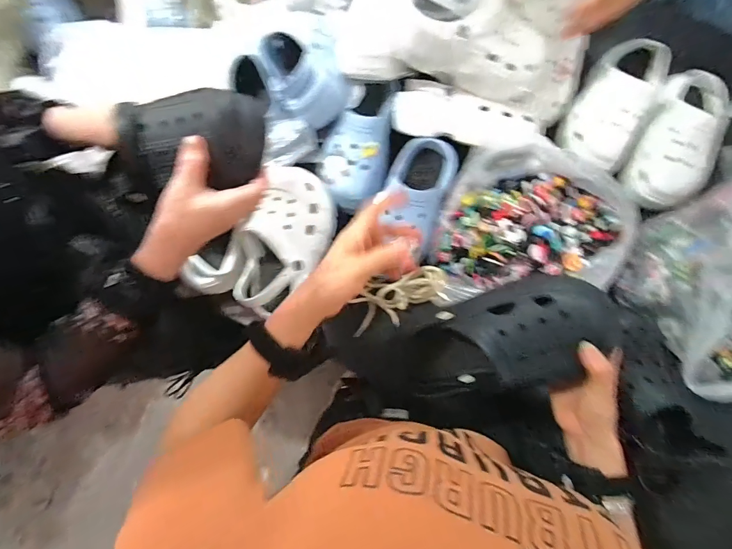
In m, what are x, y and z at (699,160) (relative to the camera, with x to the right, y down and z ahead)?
(0.551, -0.188, 0.598)

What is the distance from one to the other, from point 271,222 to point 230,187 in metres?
0.150

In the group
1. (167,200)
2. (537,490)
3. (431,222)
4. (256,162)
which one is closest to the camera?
(537,490)

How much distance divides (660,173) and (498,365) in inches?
19.42

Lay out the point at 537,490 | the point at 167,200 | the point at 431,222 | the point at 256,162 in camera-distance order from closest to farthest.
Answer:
the point at 537,490 → the point at 167,200 → the point at 256,162 → the point at 431,222

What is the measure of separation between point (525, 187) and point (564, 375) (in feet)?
1.044

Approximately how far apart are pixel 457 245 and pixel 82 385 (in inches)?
20.89

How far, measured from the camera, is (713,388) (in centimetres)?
54.9

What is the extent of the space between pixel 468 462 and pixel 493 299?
8.72 inches

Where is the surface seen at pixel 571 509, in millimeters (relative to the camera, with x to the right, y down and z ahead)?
(128, 147, 227)

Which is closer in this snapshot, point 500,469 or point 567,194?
point 500,469

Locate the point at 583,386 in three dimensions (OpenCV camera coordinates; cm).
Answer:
(22.7, 11.6, 37.7)

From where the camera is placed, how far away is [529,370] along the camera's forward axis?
1.243ft

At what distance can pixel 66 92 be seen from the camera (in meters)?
0.655

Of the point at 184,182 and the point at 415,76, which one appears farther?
the point at 415,76

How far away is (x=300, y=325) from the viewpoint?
336 mm

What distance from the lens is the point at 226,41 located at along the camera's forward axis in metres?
0.707

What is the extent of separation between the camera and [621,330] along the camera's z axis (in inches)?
20.78

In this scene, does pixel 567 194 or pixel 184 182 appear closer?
pixel 184 182

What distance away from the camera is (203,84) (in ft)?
2.421

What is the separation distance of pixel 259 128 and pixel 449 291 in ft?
1.184

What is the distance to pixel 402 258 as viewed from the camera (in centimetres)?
36.3

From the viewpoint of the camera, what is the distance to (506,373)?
1.255ft
